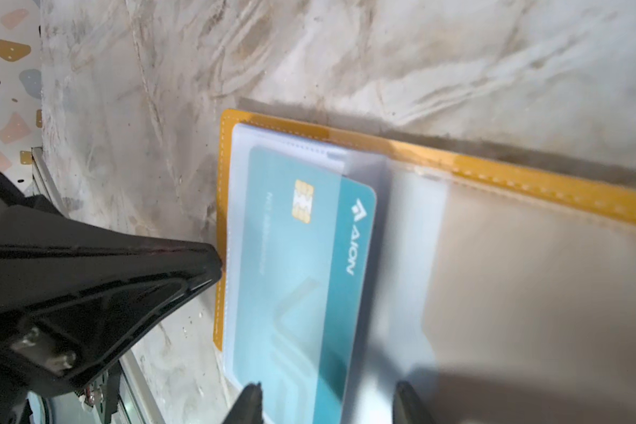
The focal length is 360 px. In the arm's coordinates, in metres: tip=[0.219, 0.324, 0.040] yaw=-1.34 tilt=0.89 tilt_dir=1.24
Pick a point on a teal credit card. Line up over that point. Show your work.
Teal credit card: at (308, 207)
Going straight down, the gripper lands at: (345, 389)
Offset right in the image ~ -0.012 m
Offset up in the image ~ 0.047 m
Image right, in the arm's axes = (cos(yaw), sin(yaw)) = (cos(-1.34), sin(-1.34)) = (0.229, -0.973)
Image up, in the arm's axes = (-sin(yaw), cos(yaw)) = (0.973, 0.229)
Move = offset right * image right + offset up * image up = -0.012 * (0.229, -0.973) + 0.047 * (0.973, 0.229) = (0.043, 0.022) m
New position = tip + move = (0.219, 0.324) + (0.043, 0.022) = (0.262, 0.346) m
Length of the move = sqrt(0.043**2 + 0.022**2) = 0.048 m
Already lined up (within 0.02 m)? 0.048 >= 0.02, so no
